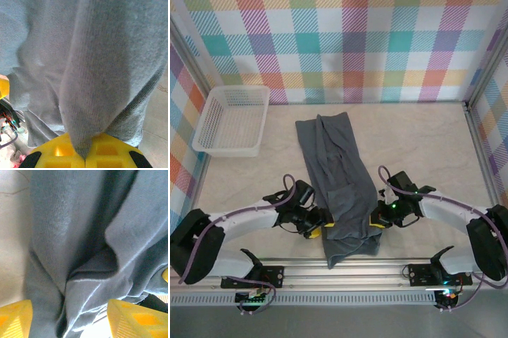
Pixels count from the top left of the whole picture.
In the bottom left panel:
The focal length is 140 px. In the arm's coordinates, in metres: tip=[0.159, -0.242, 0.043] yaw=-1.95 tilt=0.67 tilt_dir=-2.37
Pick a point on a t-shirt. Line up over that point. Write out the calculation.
T-shirt: pixel (74, 257)
Where the gripper would land: (69, 306)
Gap right in the image: about 0.011 m
Gap up in the image: about 0.032 m
Image right, in the arm's axes = (cos(yaw), sin(yaw)) = (cos(-1.95), sin(-1.95)) = (-0.370, -0.929)
Image up, in the arm's axes = (-sin(yaw), cos(yaw)) = (0.929, -0.370)
Move = gap right * image right + gap up * image up = 0.011 * (-0.370, -0.929) + 0.032 * (0.929, -0.370) = (0.026, -0.022) m
Target = tip + move = (0.159, -0.242) + (0.026, -0.022) = (0.185, -0.264) m
Length of the move = sqrt(0.026^2 + (-0.022)^2) = 0.034 m
Lined up to begin with (within 0.02 m)? 0.034 >= 0.02, so no
